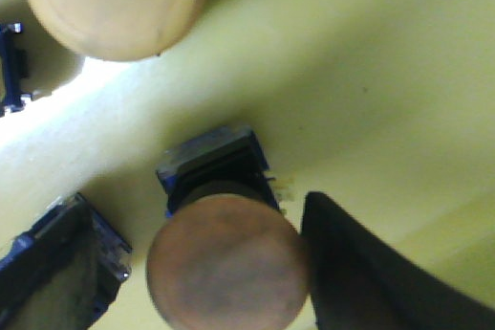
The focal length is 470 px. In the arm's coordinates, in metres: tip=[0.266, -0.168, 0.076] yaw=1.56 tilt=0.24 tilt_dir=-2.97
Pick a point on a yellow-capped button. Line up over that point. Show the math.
Yellow-capped button: pixel (225, 266)
Where the gripper would land: (205, 235)
Gap right in the picture ≈ 0.005 m
Gap up in the picture ≈ -0.001 m
Picture right, in the arm's axes = (cos(yaw), sin(yaw)) = (cos(1.56), sin(1.56)) = (0.011, 1.000)
Picture up, in the arm's axes = (-sin(yaw), cos(yaw)) = (-1.000, 0.011)
Move = gap right * picture right + gap up * picture up = 0.005 * (0.011, 1.000) + (-0.001) * (-1.000, 0.011) = (0.001, 0.005) m
New position = tip + move = (0.266, -0.168) + (0.001, 0.005) = (0.267, -0.163) m
Length of the move = sqrt(0.001^2 + 0.005^2) = 0.005 m
Lined up to begin with (within 0.02 m)? 0.005 < 0.02, so yes
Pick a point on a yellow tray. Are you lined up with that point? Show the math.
Yellow tray: pixel (388, 32)
Where the gripper would land: (205, 235)
Gap right in the picture ≈ 0.064 m
Gap up in the picture ≈ 0.050 m
Picture right, in the arm's axes = (cos(yaw), sin(yaw)) = (cos(1.56), sin(1.56)) = (0.011, 1.000)
Picture up, in the arm's axes = (-sin(yaw), cos(yaw)) = (-1.000, 0.011)
Move = gap right * picture right + gap up * picture up = 0.064 * (0.011, 1.000) + 0.050 * (-1.000, 0.011) = (-0.049, 0.065) m
New position = tip + move = (0.266, -0.168) + (-0.049, 0.065) = (0.217, -0.103) m
Length of the move = sqrt((-0.049)^2 + 0.065^2) = 0.081 m
Lined up (within 0.02 m)? 0.081 >= 0.02, so no
